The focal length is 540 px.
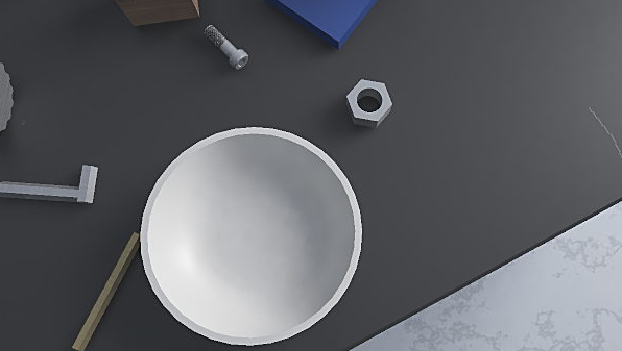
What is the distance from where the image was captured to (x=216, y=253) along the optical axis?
0.249 meters

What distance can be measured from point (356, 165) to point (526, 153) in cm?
8.5

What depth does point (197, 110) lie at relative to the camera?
27.0cm

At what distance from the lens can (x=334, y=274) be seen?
9.22 inches

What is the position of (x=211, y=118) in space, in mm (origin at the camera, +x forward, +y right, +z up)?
(269, -48, 28)

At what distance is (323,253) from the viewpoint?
0.245 meters

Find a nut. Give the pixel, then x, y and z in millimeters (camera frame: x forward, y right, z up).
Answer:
(373, 92), at (262, 30, 40)

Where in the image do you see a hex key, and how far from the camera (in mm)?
[53,191], 257 mm

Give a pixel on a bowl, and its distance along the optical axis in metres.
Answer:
(250, 235), 0.251 metres

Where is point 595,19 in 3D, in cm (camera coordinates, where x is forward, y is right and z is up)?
(27.3, 14.8, 8.2)

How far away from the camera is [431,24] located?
276 millimetres

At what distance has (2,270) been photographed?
25.6 centimetres

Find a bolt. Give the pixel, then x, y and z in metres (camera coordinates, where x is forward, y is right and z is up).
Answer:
[226, 48], at (0.269, -0.040, 0.061)

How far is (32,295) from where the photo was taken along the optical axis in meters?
0.253

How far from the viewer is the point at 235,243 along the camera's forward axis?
250 millimetres
